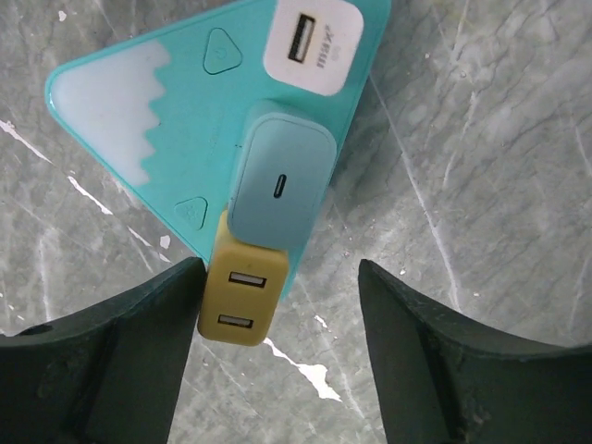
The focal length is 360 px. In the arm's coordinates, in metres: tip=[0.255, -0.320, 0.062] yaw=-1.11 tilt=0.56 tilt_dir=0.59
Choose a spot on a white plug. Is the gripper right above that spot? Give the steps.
White plug: pixel (315, 34)
Where the gripper would land: (298, 270)
Error right in the image: about 0.008 m
Error up in the image: about 0.085 m
Image right, in the arm's axes = (cos(yaw), sin(yaw)) = (cos(-1.11), sin(-1.11)) = (0.445, -0.896)
Image up, in the arm's axes = (-sin(yaw), cos(yaw)) = (0.896, 0.445)
Move = error right * image right + error up * image up = 0.008 * (0.445, -0.896) + 0.085 * (0.896, 0.445) = (0.080, 0.031) m
Target = tip + move = (0.255, -0.320) + (0.080, 0.031) = (0.335, -0.289) m
Distance to move = sqrt(0.080^2 + 0.031^2) = 0.086 m
Lined up (within 0.02 m)? 0.086 >= 0.02, so no
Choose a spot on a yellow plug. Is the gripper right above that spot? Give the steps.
Yellow plug: pixel (247, 275)
Where the gripper would land: (298, 270)
Error right in the image: about -0.013 m
Error up in the image: about 0.011 m
Image right, in the arm's axes = (cos(yaw), sin(yaw)) = (cos(-1.11), sin(-1.11)) = (0.445, -0.896)
Image up, in the arm's axes = (-sin(yaw), cos(yaw)) = (0.896, 0.445)
Move = error right * image right + error up * image up = -0.013 * (0.445, -0.896) + 0.011 * (0.896, 0.445) = (0.004, 0.017) m
Target = tip + move = (0.255, -0.320) + (0.004, 0.017) = (0.259, -0.303) m
Distance to move = sqrt(0.004^2 + 0.017^2) = 0.017 m
Lined up (within 0.02 m)? 0.017 < 0.02, so yes
